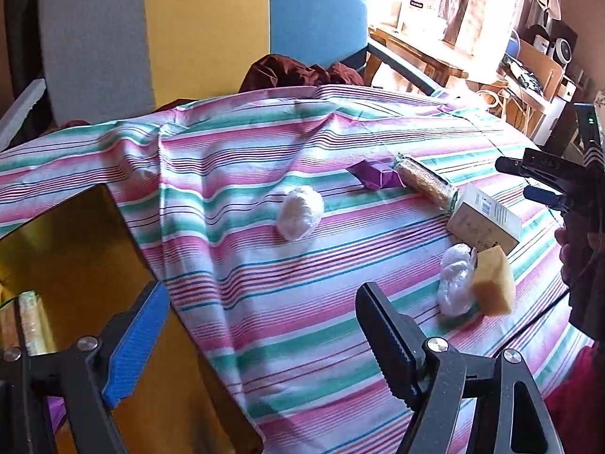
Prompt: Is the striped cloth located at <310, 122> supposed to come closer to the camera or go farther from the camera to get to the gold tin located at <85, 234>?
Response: Closer

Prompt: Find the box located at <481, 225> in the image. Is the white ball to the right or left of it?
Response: Left

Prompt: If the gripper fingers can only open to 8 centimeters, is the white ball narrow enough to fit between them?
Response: Yes

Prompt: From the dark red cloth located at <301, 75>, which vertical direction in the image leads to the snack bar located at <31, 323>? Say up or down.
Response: Down

